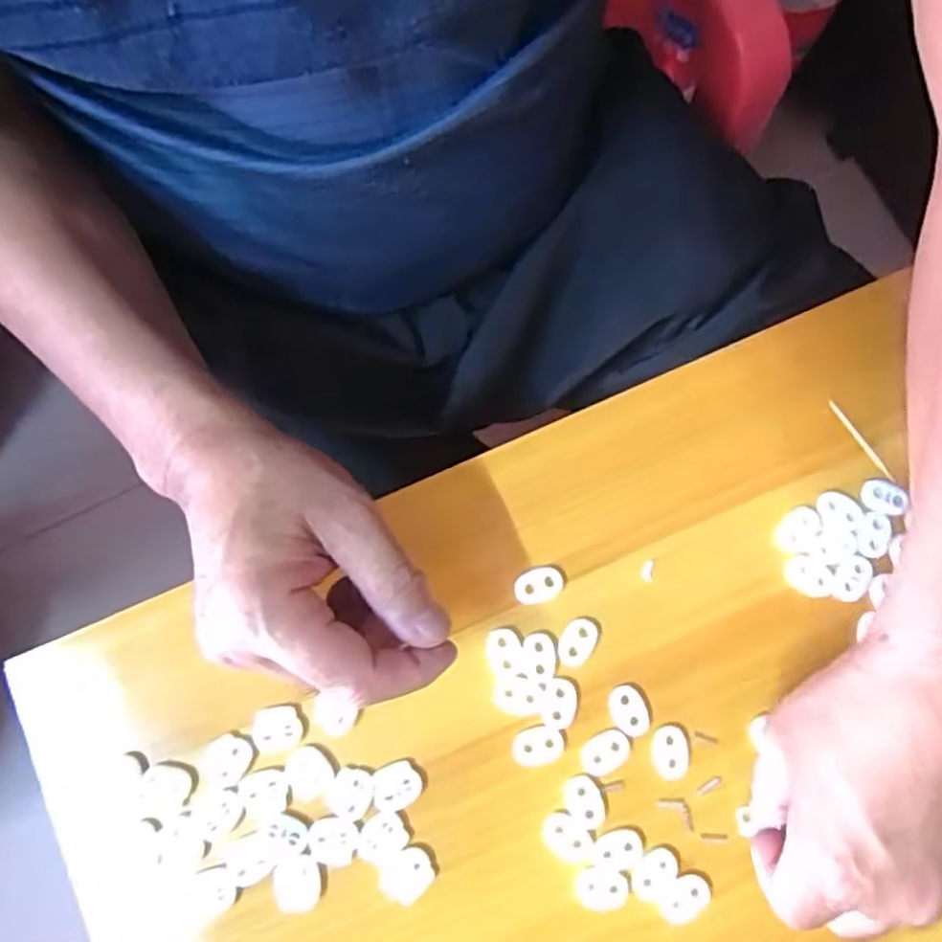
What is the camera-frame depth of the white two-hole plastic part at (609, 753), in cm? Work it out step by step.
Edges: (583, 767), (630, 740)
Actual size across the line of sight ≈ 2.5 cm
Apparent size = √((630 − 583)² + (767 − 740)²) = 54 px
Focal length ≈ 720 px
Distance from the camera = focal length × actual size ÷ apparent size = 720 × 2.5 ÷ 54 = 33.3 cm
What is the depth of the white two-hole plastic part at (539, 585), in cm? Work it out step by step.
Edges: (513, 585), (564, 585)
Actual size across the line of sight ≈ 2.4 cm
Apparent size = 564 − 513 = 51 px
Distance from the camera = focal length × actual size ÷ apparent size = 720 × 2.4 ÷ 51 = 33.9 cm
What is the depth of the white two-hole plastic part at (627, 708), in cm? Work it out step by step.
Edges: (630, 684), (630, 737)
Actual size across the line of sight ≈ 2.5 cm
Apparent size = 737 − 684 = 53 px
Distance from the camera = focal length × actual size ÷ apparent size = 720 × 2.5 ÷ 53 = 34.0 cm
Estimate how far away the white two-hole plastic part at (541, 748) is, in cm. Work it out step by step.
Edges: (512, 746), (565, 746)
Actual size across the line of sight ≈ 2.5 cm
Apparent size = 565 − 512 = 53 px
Distance from the camera = focal length × actual size ÷ apparent size = 720 × 2.5 ÷ 53 = 34.0 cm
